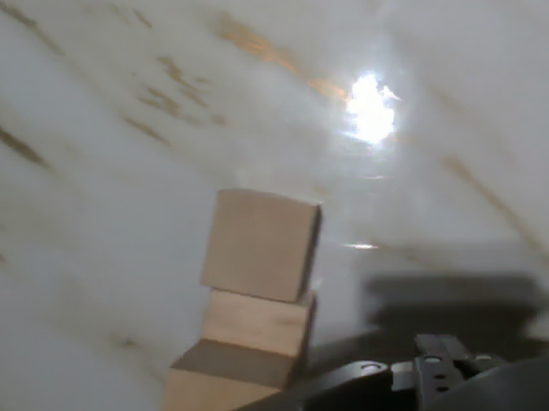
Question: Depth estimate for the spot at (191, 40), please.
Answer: 0.344 m

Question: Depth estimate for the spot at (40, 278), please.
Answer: 0.360 m

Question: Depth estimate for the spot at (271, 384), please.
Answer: 0.246 m

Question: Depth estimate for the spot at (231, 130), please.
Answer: 0.341 m

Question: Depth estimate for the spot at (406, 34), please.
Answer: 0.323 m

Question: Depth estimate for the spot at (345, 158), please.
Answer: 0.331 m

